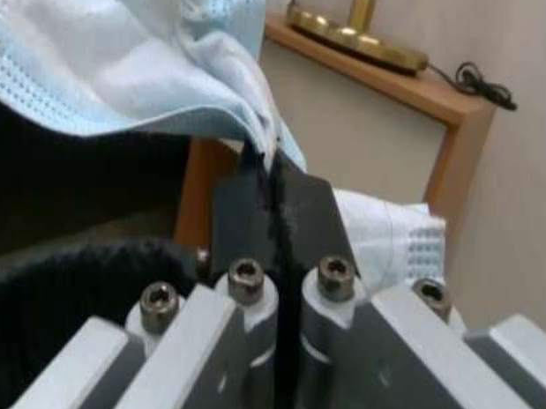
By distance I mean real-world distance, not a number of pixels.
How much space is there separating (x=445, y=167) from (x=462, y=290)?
1.497 ft

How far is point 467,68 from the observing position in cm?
82.4

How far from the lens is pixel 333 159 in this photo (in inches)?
23.62

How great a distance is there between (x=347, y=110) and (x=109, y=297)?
0.44m

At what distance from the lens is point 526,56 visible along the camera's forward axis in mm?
825

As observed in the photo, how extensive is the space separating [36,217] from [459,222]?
0.85 meters

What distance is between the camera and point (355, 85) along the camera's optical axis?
57.2 centimetres

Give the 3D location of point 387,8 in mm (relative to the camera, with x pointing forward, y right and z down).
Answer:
(946, 246, -321)

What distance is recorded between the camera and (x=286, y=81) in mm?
626

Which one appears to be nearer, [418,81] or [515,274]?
[418,81]

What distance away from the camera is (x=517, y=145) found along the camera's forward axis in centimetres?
84.7

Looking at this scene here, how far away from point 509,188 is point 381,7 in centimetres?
37.4

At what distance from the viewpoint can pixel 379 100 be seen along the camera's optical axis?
1.831 ft

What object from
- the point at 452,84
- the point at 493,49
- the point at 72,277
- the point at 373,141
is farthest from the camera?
the point at 493,49

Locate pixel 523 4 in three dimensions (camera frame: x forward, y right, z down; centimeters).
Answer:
(81.9, 45.3, -27.5)

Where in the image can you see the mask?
(153, 26)

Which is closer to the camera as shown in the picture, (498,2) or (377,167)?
(377,167)

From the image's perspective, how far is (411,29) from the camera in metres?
0.93
